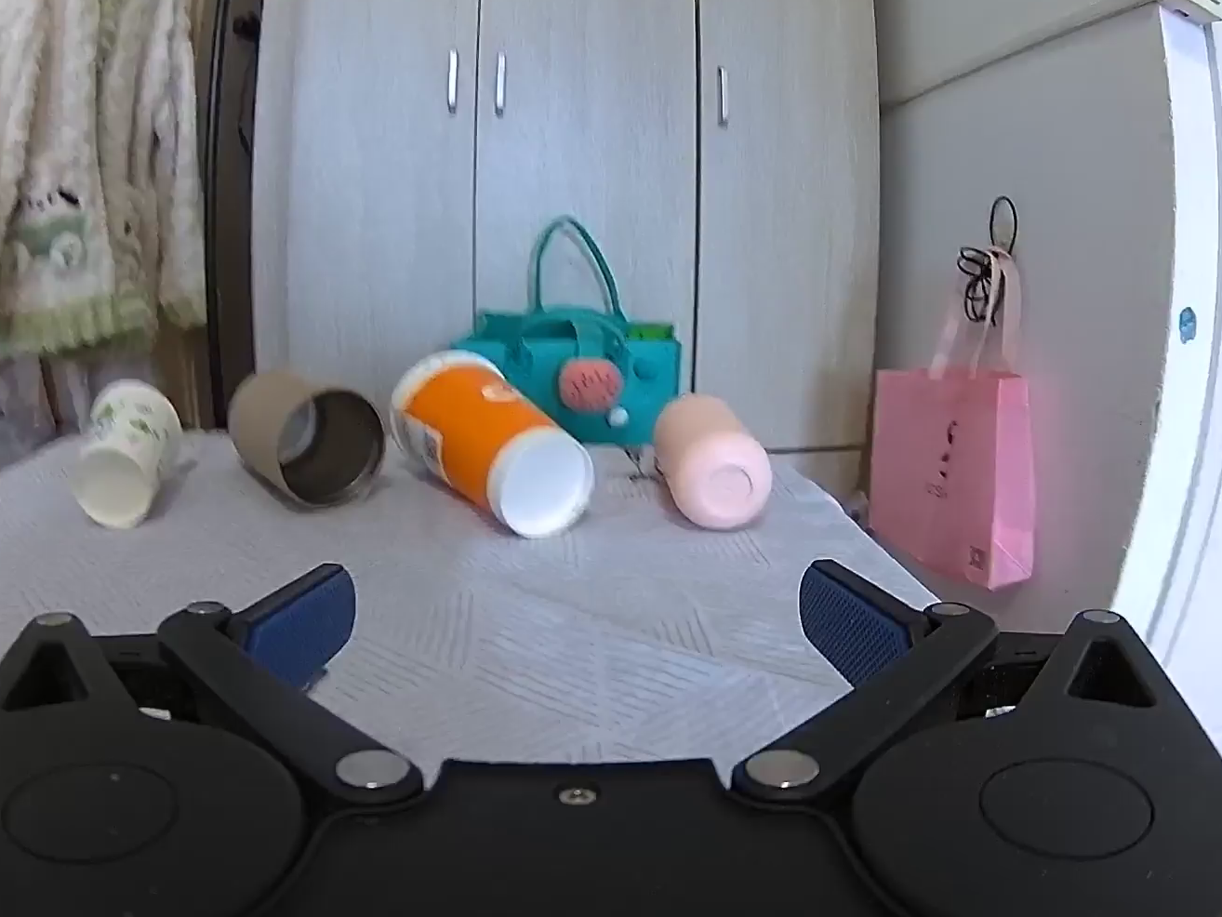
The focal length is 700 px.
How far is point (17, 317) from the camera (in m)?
0.616
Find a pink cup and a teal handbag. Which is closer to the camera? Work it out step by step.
Pink cup: at (711, 462), depth ≈ 37.8 cm
Teal handbag: at (577, 369), depth ≈ 86.0 cm
Depths: 37.8 < 86.0
Answer: pink cup
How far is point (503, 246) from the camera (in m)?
1.028
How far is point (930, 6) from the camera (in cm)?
89.6
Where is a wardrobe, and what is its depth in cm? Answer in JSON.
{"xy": [567, 90], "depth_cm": 98.8}
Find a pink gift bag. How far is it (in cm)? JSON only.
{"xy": [958, 471], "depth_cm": 79.6}
